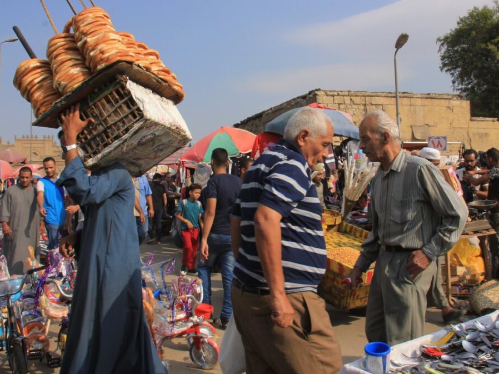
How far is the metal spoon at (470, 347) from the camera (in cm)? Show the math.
Edge pixels: (461, 341), (477, 351)
Actual size across the view: about 9.5 cm
Size in the image = sqrt((477 - 461)^2 + (351 - 341)^2) = 19 px
Focal length: about 470 px
Distance = focal length * actual size / size in the image = 470 * 9.5 / 19 = 235.0 cm
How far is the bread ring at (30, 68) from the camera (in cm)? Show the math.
Edge pixels: (13, 82), (48, 62)
Actual size across the view: about 26.5 cm
Size in the image = sqrt((48 - 13)^2 + (82 - 62)^2) = 40 px
Distance = focal length * actual size / size in the image = 470 * 26.5 / 40 = 311.4 cm
